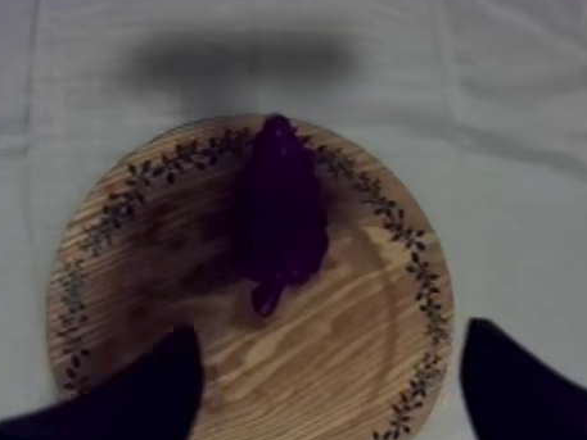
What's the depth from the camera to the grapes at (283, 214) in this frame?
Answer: 313 mm
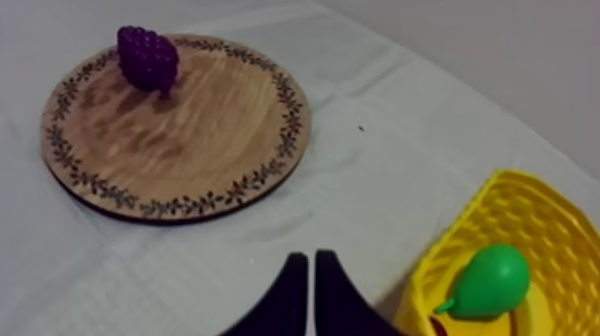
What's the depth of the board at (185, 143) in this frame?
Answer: 400 mm
